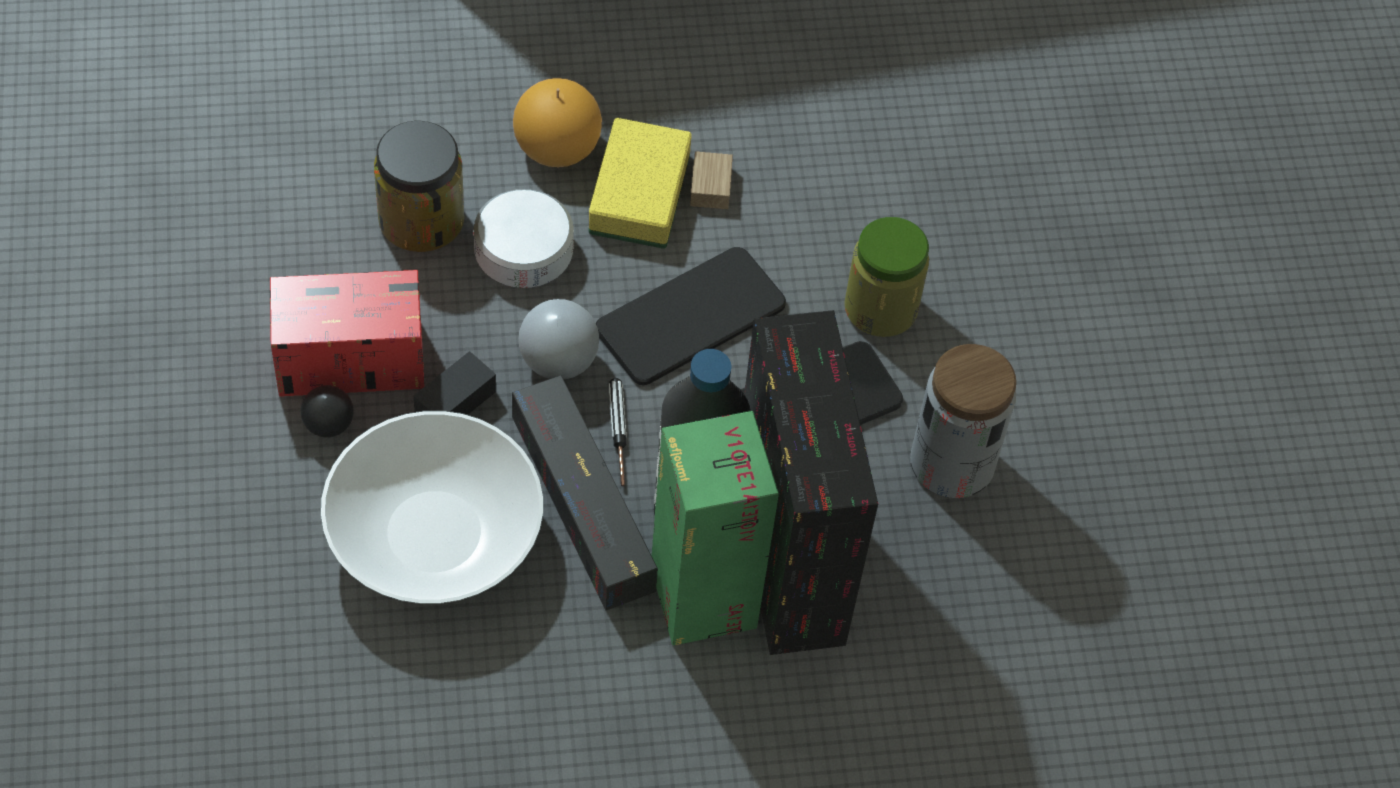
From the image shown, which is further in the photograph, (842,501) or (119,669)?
(119,669)

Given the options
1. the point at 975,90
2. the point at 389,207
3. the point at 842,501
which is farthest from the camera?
the point at 975,90

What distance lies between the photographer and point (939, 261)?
7.245 feet

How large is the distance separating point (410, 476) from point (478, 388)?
0.093m

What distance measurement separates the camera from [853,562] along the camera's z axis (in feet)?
6.180

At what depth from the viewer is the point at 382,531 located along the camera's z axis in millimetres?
2030

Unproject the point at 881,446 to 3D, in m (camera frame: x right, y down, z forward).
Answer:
(0.150, 0.043, 2.104)

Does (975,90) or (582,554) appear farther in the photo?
(975,90)

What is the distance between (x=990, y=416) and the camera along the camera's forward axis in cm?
197.7

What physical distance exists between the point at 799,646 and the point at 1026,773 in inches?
7.89

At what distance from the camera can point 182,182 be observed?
7.246 ft

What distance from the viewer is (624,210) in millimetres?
2177

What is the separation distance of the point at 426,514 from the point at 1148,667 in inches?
23.13

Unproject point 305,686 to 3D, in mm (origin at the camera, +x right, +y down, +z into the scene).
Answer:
(-304, 226, 1959)

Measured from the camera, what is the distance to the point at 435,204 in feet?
6.971

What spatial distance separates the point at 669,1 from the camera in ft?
7.708

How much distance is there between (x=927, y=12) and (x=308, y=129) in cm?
58.1
